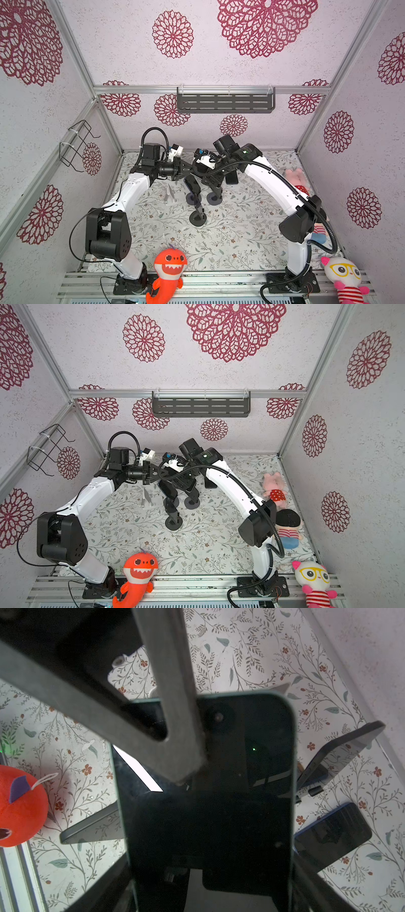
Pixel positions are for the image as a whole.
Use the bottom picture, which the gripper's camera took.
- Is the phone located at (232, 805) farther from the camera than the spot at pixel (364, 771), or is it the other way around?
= spot at pixel (364, 771)
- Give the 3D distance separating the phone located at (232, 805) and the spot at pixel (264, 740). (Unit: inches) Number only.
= 1.0
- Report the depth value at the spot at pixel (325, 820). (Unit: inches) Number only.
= 12.5
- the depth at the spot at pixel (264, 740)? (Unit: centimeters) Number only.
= 6.0
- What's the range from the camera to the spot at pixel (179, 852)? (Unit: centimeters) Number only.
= 7.5
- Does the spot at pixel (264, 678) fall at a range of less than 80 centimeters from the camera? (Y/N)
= Y.
